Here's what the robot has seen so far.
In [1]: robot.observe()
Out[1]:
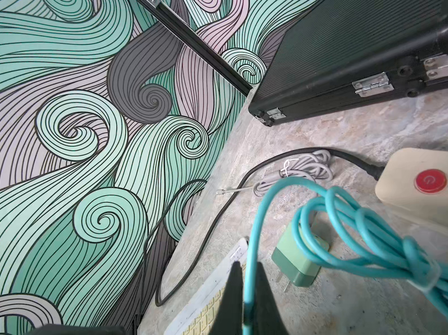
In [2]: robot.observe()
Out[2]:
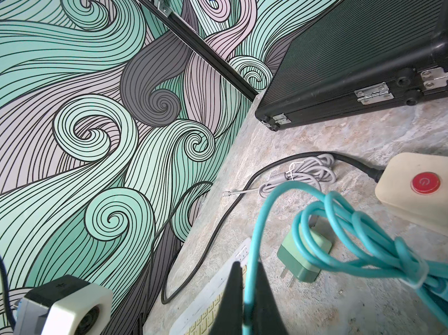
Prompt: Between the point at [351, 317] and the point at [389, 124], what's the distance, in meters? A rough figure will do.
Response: It's about 0.19 meters.

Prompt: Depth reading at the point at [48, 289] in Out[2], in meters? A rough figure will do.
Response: The point at [48, 289] in Out[2] sits about 0.15 meters away.

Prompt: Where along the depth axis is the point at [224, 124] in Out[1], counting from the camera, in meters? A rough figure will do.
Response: The point at [224, 124] in Out[1] sits about 0.66 meters away.

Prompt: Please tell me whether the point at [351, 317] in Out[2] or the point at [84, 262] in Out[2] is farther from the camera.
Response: Looks like the point at [84, 262] in Out[2].

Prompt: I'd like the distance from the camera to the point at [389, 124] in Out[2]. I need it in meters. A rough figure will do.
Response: Close to 0.20 meters.

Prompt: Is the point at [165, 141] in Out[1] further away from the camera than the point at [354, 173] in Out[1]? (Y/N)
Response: Y

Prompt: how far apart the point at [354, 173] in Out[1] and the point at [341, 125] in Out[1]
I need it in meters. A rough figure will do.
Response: It comes to 0.07 meters.

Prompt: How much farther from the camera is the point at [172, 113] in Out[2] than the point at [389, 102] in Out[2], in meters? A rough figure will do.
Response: Something like 0.40 meters.

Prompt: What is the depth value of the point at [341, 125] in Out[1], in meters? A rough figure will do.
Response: Depth: 0.24 meters.

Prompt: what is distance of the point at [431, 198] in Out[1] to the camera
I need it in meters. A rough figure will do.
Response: The depth is 0.11 meters.

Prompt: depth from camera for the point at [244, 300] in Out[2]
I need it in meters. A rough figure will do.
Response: Estimated at 0.07 meters.

